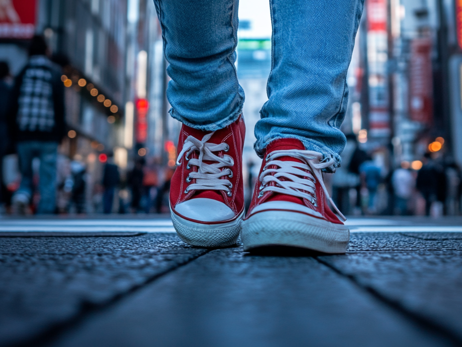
To pick up the red canvas sneaker located at <209, 186>, how wide is it across? Roughly is fine. Reply in plain English.

It measures about 10 centimeters.

How far into the scene is the red canvas sneaker located at <209, 186>, counting from the camera? Roughly is fine. Reply in plain English.

It's 126 centimeters away.

Work out how far the white rubber toe cap located at <205, 210> is from the camera's viewpoint. Roughly is fine. Reply in plain English.

121 centimeters.

